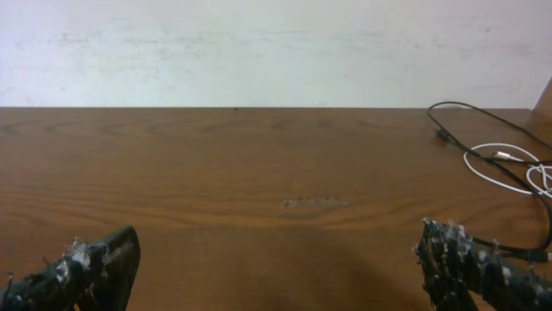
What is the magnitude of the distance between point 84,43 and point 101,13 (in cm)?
7.4

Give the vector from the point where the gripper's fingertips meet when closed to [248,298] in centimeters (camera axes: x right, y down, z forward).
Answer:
(-2.2, 9.6, 15.9)

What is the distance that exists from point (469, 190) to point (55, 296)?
0.448 m

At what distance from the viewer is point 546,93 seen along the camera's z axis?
1.923ft

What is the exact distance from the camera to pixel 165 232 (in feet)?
1.049

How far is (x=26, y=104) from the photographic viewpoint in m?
0.627

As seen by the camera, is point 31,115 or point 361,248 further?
point 31,115

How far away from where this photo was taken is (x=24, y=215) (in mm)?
344

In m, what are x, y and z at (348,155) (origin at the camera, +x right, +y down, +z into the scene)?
(0.123, 0.002, 0.456)

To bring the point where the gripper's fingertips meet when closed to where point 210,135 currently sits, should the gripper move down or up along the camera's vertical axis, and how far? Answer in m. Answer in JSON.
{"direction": "up", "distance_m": 0.069}

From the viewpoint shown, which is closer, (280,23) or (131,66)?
(280,23)

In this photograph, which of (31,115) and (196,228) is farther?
(31,115)

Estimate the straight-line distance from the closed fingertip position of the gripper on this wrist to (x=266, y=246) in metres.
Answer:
0.217

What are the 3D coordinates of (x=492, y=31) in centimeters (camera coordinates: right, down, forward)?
(41.9, -23.4, 53.1)

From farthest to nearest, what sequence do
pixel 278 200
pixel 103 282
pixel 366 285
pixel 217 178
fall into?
1. pixel 217 178
2. pixel 278 200
3. pixel 366 285
4. pixel 103 282

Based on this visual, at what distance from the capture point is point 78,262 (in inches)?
2.76

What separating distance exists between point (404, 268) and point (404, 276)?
0.010 metres

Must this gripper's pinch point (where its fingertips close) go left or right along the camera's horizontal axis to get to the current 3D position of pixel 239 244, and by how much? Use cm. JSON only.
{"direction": "left", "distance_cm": 3.7}

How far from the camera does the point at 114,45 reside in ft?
1.822

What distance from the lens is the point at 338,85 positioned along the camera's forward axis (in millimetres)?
593

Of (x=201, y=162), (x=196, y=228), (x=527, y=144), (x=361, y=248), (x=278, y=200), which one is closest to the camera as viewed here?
(x=361, y=248)

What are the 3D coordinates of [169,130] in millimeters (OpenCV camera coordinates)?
(-198, -46, 534)

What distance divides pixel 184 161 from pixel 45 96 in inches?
16.83

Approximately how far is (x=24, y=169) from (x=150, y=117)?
0.731 feet

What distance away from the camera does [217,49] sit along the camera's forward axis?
1.828 ft

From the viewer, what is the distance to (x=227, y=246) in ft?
0.993

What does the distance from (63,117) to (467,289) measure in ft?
2.366
